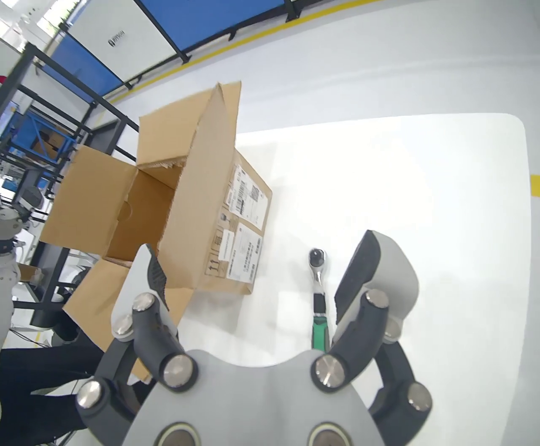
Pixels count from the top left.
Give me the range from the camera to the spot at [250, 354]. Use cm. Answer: ~38.2 centimetres
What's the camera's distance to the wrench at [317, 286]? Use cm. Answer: ~35.4 centimetres
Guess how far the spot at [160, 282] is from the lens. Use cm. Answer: ~10.0 centimetres
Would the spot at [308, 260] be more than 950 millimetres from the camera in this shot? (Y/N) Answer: N
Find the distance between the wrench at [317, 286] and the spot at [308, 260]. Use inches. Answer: ~2.0 inches
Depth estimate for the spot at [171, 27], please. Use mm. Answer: ~2218 millimetres
